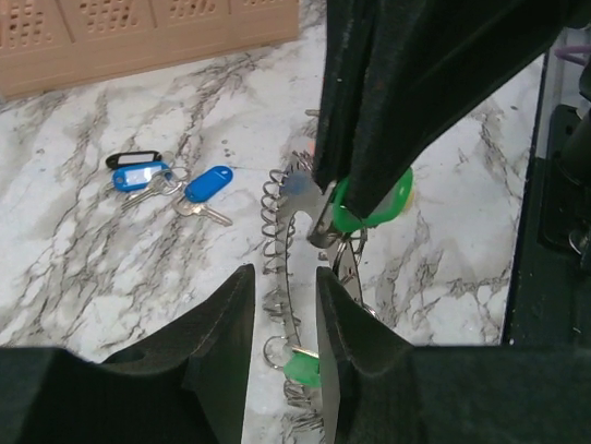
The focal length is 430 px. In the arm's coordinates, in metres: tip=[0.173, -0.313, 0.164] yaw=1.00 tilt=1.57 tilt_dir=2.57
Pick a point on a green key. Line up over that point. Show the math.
Green key: pixel (340, 212)
Going straight down, the gripper lands at: (283, 407)
Gap right in the image ≈ 0.016 m
Gap up in the image ≈ 0.004 m
Image right, in the arm's axes = (cos(yaw), sin(yaw)) = (cos(1.00), sin(1.00)) = (0.540, 0.841)
Image up, in the arm's axes = (-sin(yaw), cos(yaw)) = (-0.841, 0.540)
Move = gap right × image right + gap up × image up = 0.016 × (0.540, 0.841) + 0.004 × (-0.841, 0.540) = (0.005, 0.016) m
Goal = tip + move = (0.173, -0.313) + (0.005, 0.016) = (0.178, -0.297) m
Distance to move = √(0.005² + 0.016²) = 0.017 m
Lined up to begin with (within 0.02 m)? 0.017 < 0.02, so yes
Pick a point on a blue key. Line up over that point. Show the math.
Blue key: pixel (200, 190)
Going straight down, the gripper lands at: (283, 407)
Gap right in the image ≈ -0.076 m
Gap up in the image ≈ 0.171 m
Image right, in the arm's axes = (cos(yaw), sin(yaw)) = (cos(1.00), sin(1.00)) = (0.540, 0.841)
Image up, in the arm's axes = (-sin(yaw), cos(yaw)) = (-0.841, 0.540)
Move = gap right × image right + gap up × image up = -0.076 × (0.540, 0.841) + 0.171 × (-0.841, 0.540) = (-0.185, 0.028) m
Goal = tip + move = (0.173, -0.313) + (-0.185, 0.028) = (-0.012, -0.285) m
Distance to move = √((-0.185)² + 0.028²) = 0.187 m
Lined up to begin with (within 0.02 m)? 0.187 ≥ 0.02, so no
